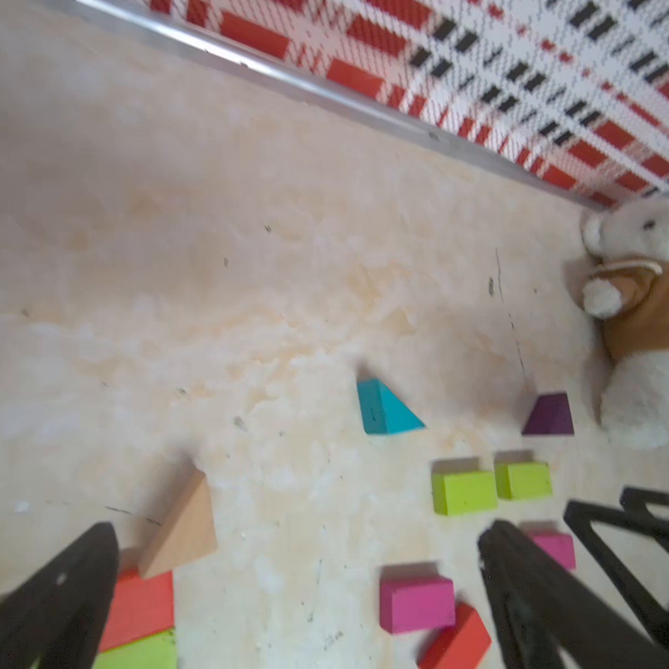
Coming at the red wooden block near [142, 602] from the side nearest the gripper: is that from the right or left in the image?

Right

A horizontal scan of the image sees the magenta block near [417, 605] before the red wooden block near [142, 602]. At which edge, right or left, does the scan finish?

Left

